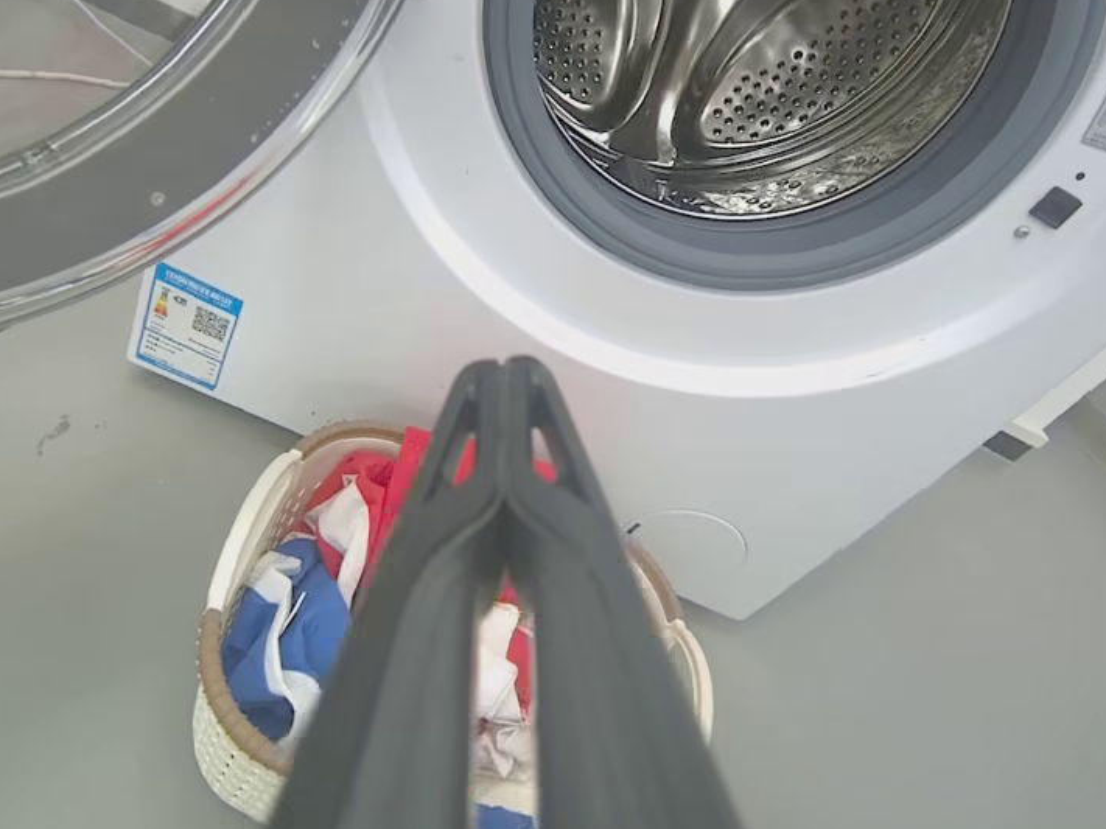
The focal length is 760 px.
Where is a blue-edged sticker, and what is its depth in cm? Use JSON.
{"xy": [187, 310], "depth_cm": 58.3}
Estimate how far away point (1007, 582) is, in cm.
104.0
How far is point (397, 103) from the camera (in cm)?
48.0
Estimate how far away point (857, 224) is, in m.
0.503
